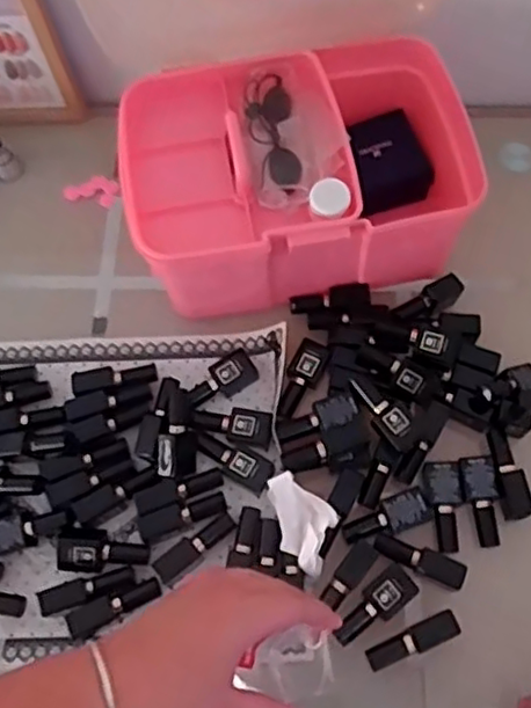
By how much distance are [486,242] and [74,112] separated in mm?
497

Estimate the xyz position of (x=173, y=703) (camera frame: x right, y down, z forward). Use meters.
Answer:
(-0.050, 0.191, 0.409)

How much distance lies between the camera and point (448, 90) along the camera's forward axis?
2.182 ft

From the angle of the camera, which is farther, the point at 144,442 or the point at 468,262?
the point at 468,262

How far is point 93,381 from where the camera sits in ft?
2.279

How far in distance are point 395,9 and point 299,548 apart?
498 millimetres

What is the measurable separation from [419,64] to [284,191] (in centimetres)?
19.7

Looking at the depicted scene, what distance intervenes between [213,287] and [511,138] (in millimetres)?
381

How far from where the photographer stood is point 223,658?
0.421 metres

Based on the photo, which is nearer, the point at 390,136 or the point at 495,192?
the point at 390,136

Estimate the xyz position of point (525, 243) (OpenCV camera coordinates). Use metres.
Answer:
(0.300, -0.127, 0.827)

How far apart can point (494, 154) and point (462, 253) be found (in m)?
0.119

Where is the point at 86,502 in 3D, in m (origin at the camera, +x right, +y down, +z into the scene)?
(-0.156, 0.129, 0.649)

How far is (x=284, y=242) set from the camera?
0.610 metres

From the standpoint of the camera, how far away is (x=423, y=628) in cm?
60.1

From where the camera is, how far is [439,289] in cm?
70.1

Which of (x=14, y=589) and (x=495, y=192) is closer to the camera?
(x=14, y=589)

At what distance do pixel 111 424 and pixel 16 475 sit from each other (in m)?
0.091

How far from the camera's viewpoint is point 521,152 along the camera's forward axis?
2.607 feet

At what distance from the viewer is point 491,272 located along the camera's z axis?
2.804 ft

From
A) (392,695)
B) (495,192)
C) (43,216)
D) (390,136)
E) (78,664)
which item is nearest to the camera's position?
(78,664)

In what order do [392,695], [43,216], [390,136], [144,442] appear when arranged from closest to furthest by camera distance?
[392,695] → [144,442] → [390,136] → [43,216]

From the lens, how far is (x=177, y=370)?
0.705m
